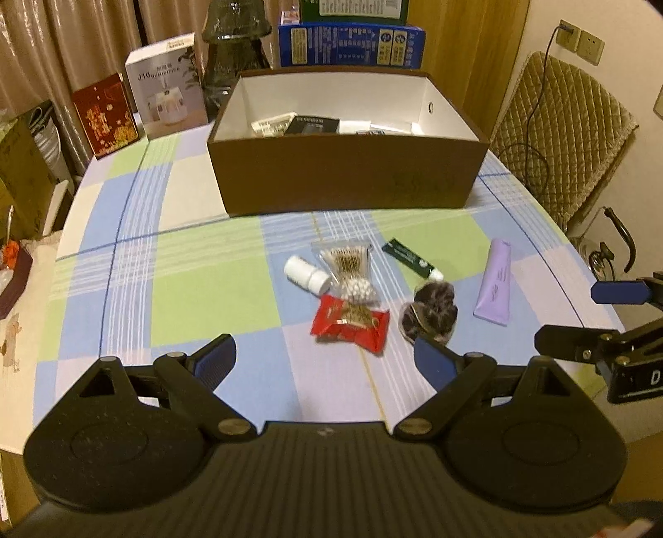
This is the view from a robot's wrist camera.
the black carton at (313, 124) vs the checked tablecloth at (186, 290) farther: black carton
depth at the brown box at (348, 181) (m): 0.365
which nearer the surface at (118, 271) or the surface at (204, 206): surface at (118, 271)
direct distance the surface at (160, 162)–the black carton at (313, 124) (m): 0.278
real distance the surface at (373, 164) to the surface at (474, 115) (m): 0.841
